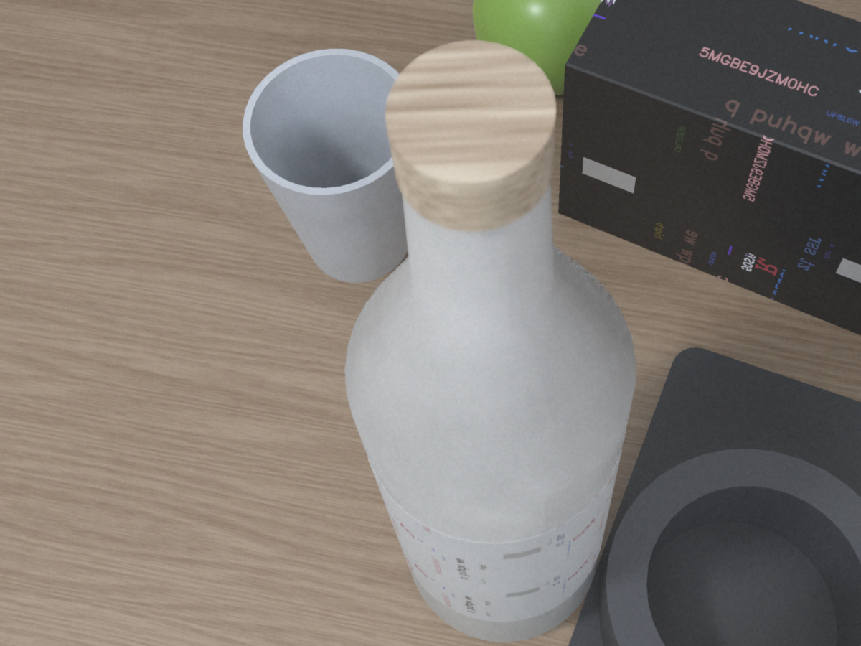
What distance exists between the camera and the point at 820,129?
1.404 ft

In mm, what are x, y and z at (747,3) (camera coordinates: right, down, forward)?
(119, -120, 453)

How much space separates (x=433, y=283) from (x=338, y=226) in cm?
23.8

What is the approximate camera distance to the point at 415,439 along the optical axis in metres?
0.293

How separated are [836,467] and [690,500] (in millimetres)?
86

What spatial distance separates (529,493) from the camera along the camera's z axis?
299 millimetres

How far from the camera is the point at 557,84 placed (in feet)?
1.775

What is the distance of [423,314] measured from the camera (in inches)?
10.52

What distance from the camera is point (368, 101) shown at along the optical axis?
0.498m

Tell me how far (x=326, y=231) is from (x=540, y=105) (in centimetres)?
28.1

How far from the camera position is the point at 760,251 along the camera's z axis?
49.3cm

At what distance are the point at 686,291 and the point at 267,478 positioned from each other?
0.197 m

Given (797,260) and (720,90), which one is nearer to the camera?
(720,90)

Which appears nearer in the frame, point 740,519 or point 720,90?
point 720,90

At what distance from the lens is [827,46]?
17.42 inches

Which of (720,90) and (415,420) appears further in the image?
(720,90)

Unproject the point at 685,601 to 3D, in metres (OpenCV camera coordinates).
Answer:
(0.099, 0.108, 0.470)

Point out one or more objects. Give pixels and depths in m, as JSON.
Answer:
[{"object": "bottle", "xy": [488, 355], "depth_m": 0.266}]
